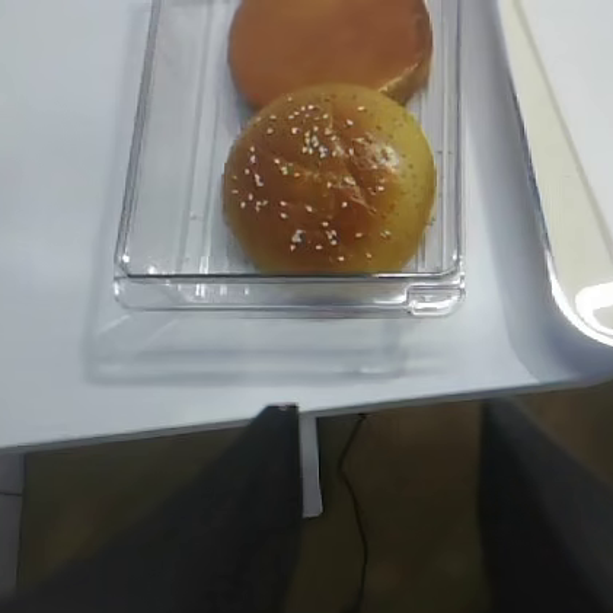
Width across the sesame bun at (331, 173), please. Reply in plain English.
A grasp on the sesame bun at (331, 173) requires a jaw opening of about 9 centimetres.
